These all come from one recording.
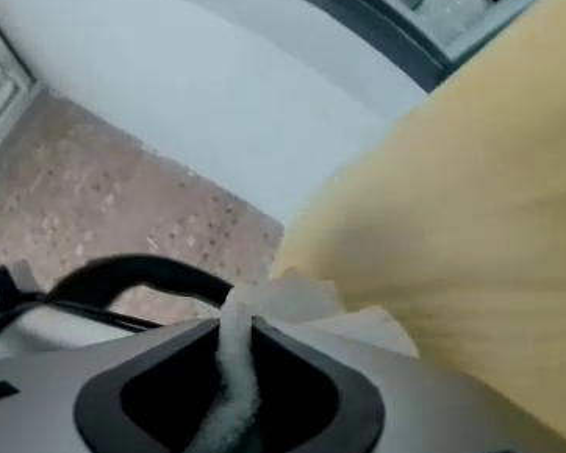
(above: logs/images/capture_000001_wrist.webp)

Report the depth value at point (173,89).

~27.4 in

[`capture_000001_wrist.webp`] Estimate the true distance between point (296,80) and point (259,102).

~6.2 in

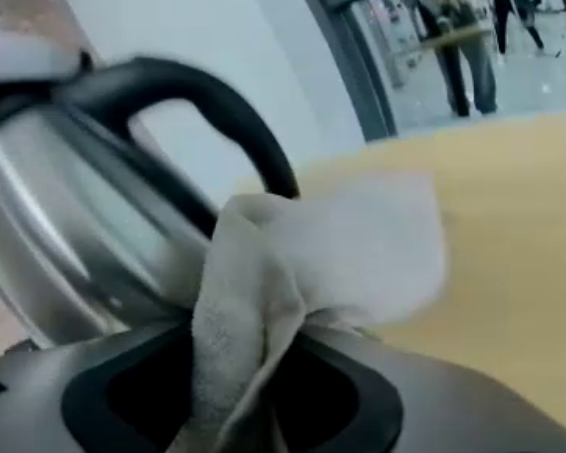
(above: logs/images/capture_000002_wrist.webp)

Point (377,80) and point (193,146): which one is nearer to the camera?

point (377,80)

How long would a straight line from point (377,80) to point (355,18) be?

~9.8 in

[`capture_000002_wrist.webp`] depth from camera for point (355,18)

~26.6 in

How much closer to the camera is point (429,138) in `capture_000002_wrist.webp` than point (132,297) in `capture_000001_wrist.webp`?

37.1 in

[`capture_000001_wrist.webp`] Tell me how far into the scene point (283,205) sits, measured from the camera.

~51.1 in

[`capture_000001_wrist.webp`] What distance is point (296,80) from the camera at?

~19.9 in

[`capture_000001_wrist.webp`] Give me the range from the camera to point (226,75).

~22.1 in

